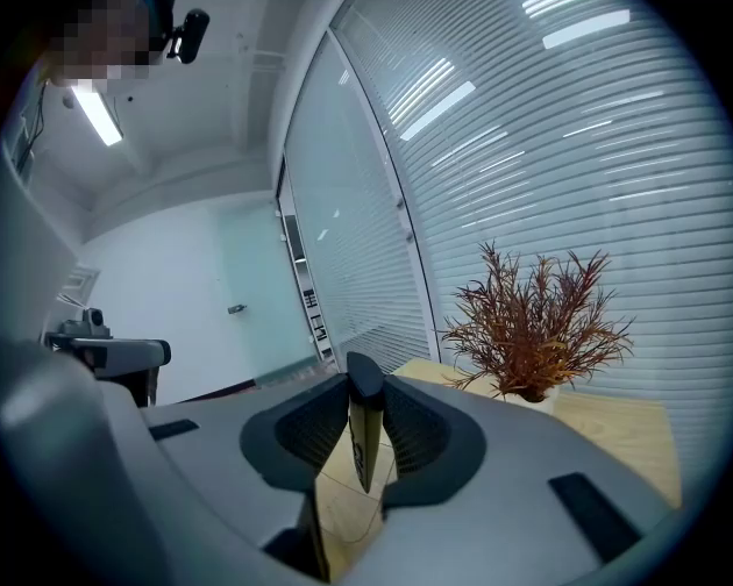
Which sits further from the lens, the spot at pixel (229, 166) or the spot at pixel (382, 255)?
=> The spot at pixel (229, 166).
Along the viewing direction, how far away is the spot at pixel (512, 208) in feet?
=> Roughly 0.8 ft.
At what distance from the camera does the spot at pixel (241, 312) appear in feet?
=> Roughly 6.2 ft.
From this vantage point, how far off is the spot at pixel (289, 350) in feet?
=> Roughly 7.1 ft.
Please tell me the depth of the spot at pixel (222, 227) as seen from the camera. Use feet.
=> Roughly 5.9 ft.
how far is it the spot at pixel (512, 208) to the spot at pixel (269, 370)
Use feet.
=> Roughly 8.6 ft.
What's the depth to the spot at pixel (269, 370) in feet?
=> Roughly 6.7 ft.
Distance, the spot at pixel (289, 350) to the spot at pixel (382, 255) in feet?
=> Roughly 6.9 ft.
